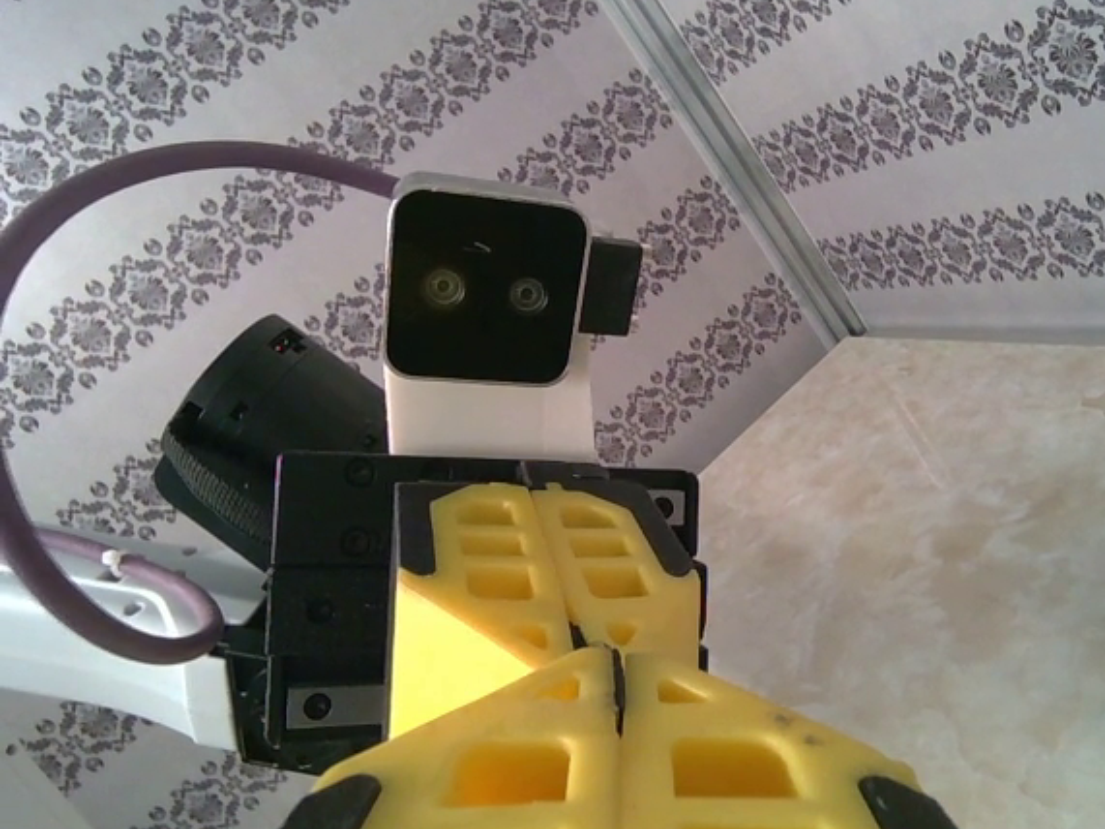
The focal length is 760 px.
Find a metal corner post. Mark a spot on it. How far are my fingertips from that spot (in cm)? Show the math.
Where the fingertips would meet: pixel (624, 693), depth: about 9.3 cm
Metal corner post: pixel (724, 140), depth: about 82.0 cm
Ahead = object depth - fingertip depth = 82.0 - 9.3 = 72.7 cm
Right of the fingertips: about 11.3 cm
Down from the fingertips: about -32.1 cm
Distance = sqrt(ahead^2 + right^2 + down^2) = sqrt(72.7^2 + 11.3^2 + (-32.1)^2) = 80.3 cm
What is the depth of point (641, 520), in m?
0.149
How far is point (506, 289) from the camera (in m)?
0.167
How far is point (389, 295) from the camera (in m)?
0.162
